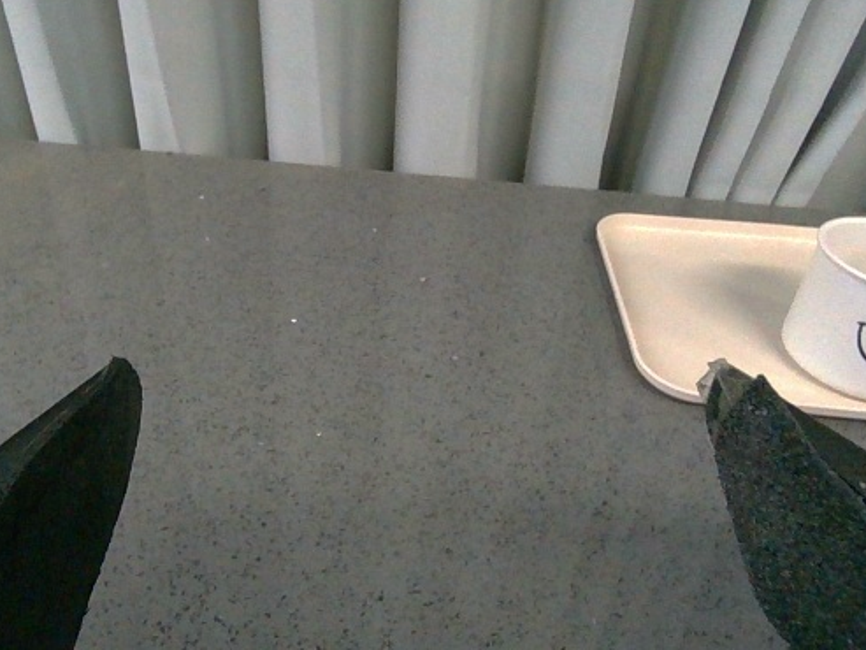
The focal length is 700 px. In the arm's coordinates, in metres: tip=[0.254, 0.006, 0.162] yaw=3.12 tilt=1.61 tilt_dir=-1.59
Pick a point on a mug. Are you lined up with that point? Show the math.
Mug: pixel (849, 332)
Spot straight below the gripper: below the picture
Gap right in the picture: about 0.292 m
Gap up in the picture: about 0.260 m
Picture right, in the arm's axes = (cos(yaw), sin(yaw)) = (cos(3.12), sin(3.12)) = (-1.000, 0.022)
Picture up, in the arm's axes = (-sin(yaw), cos(yaw)) = (-0.022, -1.000)
Move = gap right * picture right + gap up * picture up = 0.292 * (-1.000, 0.022) + 0.260 * (-0.022, -1.000) = (-0.298, -0.254) m
New position = tip + move = (0.254, 0.006) + (-0.298, -0.254) = (-0.044, -0.248) m
Distance to move = sqrt((-0.298)^2 + (-0.254)^2) = 0.392 m
Lined up (within 0.02 m)? 0.392 >= 0.02, so no
